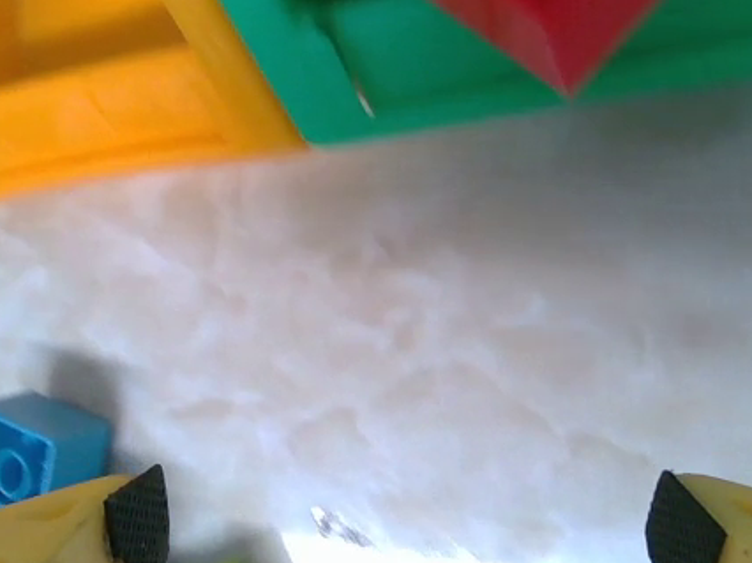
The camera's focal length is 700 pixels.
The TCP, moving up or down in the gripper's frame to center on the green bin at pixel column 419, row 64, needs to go 4.8 centimeters up.
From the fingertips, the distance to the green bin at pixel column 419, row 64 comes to 7.4 centimeters.
